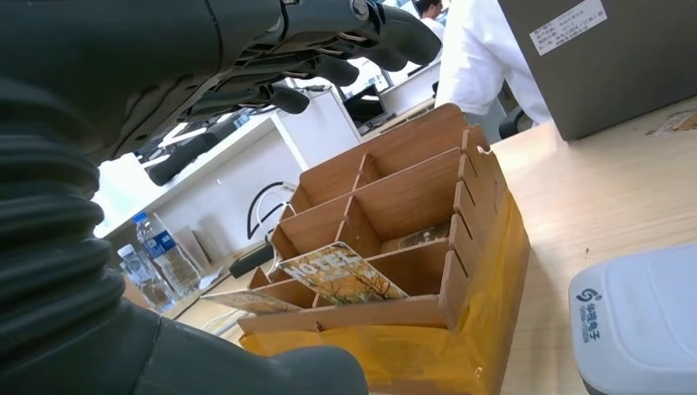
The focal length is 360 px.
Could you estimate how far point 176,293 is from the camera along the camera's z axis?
850 mm

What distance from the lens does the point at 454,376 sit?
0.579ft

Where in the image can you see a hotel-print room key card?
(341, 272)
